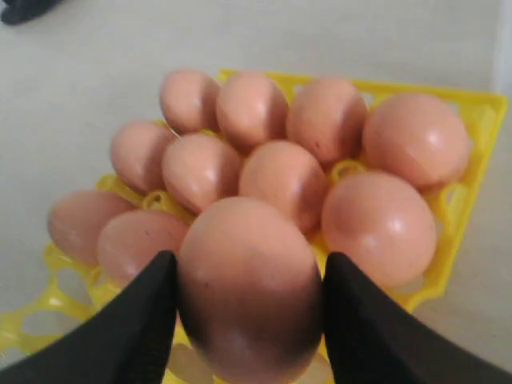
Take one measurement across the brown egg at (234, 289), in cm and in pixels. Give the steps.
Physical span ≈ 3.8 cm
Endpoints: (180, 291), (321, 288)
Span in pixels = sqrt((321 - 180)^2 + (291 - 288)^2) = 141 px
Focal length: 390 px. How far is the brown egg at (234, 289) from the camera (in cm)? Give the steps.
Distance from the camera = focal length * physical span / span in pixels = 390 * 3.8 / 141 = 10.5 cm
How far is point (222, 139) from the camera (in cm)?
23.1
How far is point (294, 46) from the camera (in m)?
0.348
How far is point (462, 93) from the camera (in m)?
0.198
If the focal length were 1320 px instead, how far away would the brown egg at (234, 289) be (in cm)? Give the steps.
Distance from the camera = focal length * physical span / span in pixels = 1320 * 3.8 / 141 = 35.6 cm
